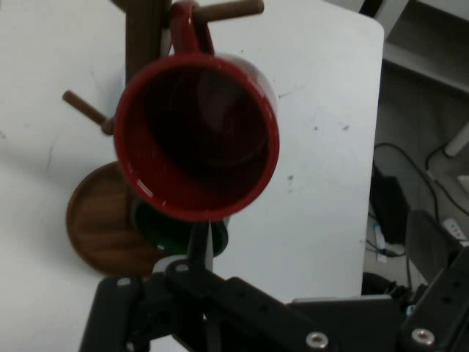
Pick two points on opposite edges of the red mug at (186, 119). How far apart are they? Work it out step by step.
Physical span ≈ 9.6 cm
Edge pixels: (141, 71), (258, 195)
Span in the image = √((258 - 141)² + (195 - 71)²) = 170 px
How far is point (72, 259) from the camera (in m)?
0.445
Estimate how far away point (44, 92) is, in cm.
55.0
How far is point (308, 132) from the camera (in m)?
0.622
